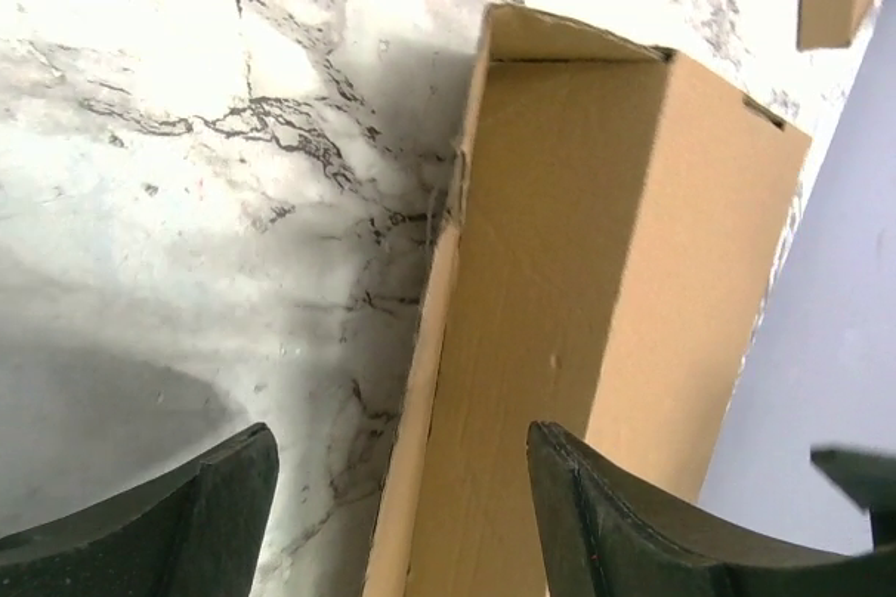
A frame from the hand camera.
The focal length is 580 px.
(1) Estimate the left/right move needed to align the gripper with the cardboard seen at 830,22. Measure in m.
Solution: From here, 0.284 m right.
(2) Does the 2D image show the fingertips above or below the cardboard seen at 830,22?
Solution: In the 2D image, the fingertips are below the cardboard seen at 830,22.
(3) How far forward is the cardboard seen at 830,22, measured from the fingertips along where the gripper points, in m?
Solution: 0.346 m.
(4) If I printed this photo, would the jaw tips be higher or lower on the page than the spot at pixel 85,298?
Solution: In the photo, the jaw tips appear lower than the spot at pixel 85,298.
